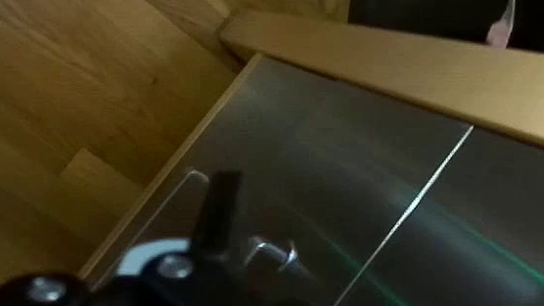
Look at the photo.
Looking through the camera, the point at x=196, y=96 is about 1106 mm away.
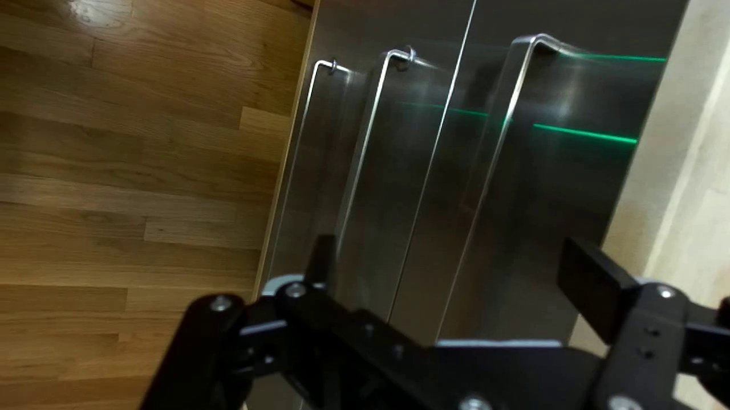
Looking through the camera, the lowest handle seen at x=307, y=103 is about 664 mm away.
